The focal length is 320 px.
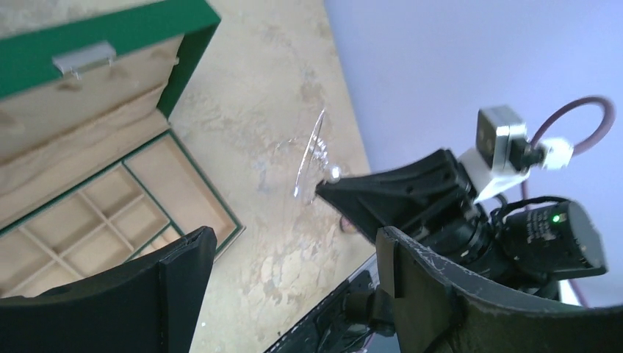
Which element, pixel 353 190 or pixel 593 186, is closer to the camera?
pixel 353 190

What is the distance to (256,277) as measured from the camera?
0.51 metres

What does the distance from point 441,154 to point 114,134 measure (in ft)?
1.08

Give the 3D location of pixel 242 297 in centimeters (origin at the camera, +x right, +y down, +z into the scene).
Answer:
(-11.4, 18.1, 48.4)

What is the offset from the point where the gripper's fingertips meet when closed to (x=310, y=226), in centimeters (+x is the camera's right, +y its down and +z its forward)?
(-0.4, 6.6, 47.4)

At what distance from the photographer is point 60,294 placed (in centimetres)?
6.8

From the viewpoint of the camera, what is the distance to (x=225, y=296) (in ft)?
1.52

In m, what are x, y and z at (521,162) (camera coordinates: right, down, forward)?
(0.156, -0.013, 0.238)

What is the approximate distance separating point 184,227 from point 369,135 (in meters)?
0.59

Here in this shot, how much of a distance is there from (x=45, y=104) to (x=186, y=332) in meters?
0.20

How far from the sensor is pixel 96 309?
0.215 feet

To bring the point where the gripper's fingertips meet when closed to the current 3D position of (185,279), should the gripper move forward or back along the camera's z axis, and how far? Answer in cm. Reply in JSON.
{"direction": "back", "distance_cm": 3.8}

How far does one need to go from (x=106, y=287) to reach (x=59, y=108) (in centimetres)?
21.8

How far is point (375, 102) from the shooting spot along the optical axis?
2.700 feet

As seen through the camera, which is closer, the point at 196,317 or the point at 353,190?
the point at 196,317

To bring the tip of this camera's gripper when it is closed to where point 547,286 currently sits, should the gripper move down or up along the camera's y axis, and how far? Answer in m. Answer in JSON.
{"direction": "down", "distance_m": 0.076}

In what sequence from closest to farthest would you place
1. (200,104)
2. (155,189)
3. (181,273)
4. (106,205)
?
(181,273) < (106,205) < (155,189) < (200,104)

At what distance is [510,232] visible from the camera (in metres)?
0.28

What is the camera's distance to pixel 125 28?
199 millimetres

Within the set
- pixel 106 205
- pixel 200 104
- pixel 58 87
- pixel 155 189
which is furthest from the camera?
pixel 200 104

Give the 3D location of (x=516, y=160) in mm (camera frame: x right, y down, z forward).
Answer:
(155, -15, 242)

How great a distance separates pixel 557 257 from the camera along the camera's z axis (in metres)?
0.26

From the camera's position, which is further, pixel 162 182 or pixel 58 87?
pixel 162 182

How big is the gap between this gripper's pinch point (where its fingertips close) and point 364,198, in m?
0.15

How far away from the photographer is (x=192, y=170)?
1.307ft

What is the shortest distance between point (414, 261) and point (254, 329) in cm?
46.1

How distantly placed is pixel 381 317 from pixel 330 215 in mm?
221
